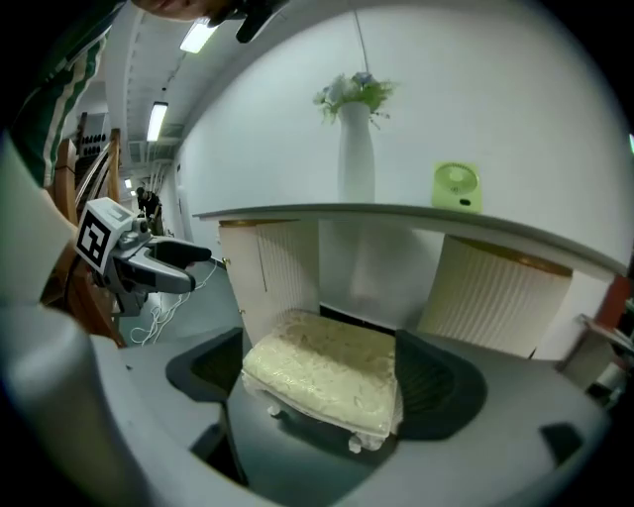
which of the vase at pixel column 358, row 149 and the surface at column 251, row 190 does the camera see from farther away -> the surface at column 251, row 190
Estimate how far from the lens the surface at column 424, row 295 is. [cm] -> around 63.3cm
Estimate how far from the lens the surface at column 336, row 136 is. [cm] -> around 63.0cm
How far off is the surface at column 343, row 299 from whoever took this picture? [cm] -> around 89.8cm
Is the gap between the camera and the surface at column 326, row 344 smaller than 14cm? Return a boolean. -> false
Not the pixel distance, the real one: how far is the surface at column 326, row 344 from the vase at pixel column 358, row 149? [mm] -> around 454mm
